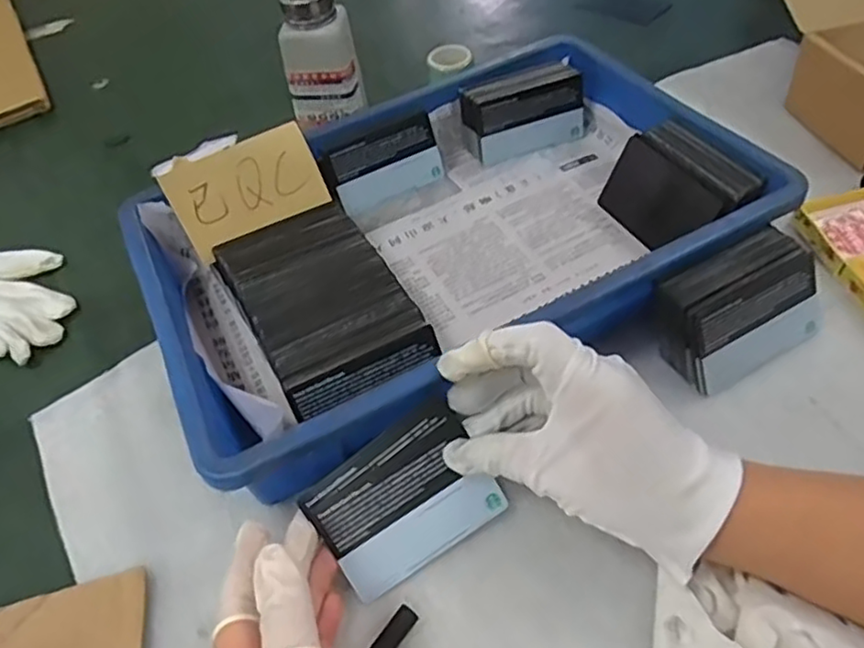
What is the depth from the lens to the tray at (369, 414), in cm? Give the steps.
Opposite edges: (178, 415), (805, 177)
Real size parallel to the image plane: about 43.7 cm
Apparent size = sqrt((805 - 178)^2 + (415 - 177)^2) = 671 px
Focal length: about 660 px
Depth = focal length * real size / apparent size = 660 * 43.7 / 671 = 43.0 cm
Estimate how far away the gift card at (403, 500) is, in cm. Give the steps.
Opposite edges: (319, 534), (466, 433)
Real size parallel to the image plane: about 8.8 cm
Apparent size = sqrt((466 - 319)^2 + (534 - 433)^2) = 178 px
Depth = focal length * real size / apparent size = 660 * 8.8 / 178 = 32.6 cm
